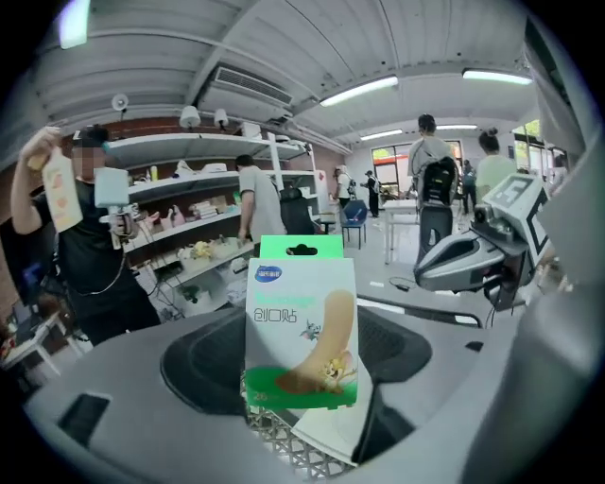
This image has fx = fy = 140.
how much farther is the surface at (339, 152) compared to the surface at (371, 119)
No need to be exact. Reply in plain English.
By about 7 feet.
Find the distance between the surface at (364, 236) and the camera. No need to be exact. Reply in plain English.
About 9 feet from the camera.
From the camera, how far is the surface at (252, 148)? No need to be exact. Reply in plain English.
It's about 6 feet away.
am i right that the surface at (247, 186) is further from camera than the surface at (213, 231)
no
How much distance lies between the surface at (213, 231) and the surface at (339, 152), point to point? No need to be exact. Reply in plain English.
It comes to 17 feet.
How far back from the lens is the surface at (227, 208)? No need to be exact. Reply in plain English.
Depth: 4 feet.
